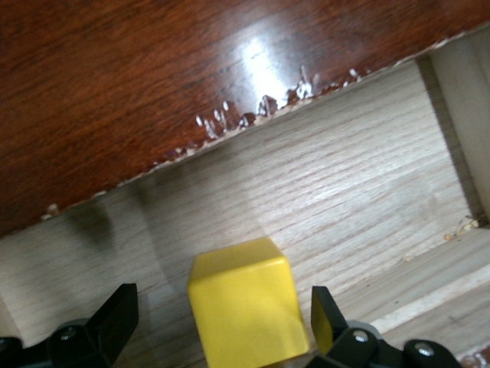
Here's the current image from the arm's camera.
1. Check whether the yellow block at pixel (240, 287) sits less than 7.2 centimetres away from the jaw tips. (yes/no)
Yes.
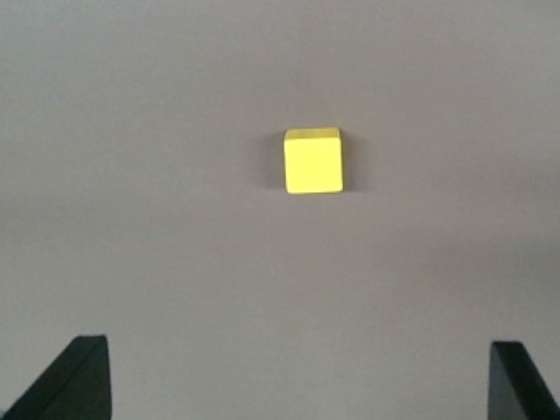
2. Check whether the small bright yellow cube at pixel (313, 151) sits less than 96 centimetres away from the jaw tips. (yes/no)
Yes.
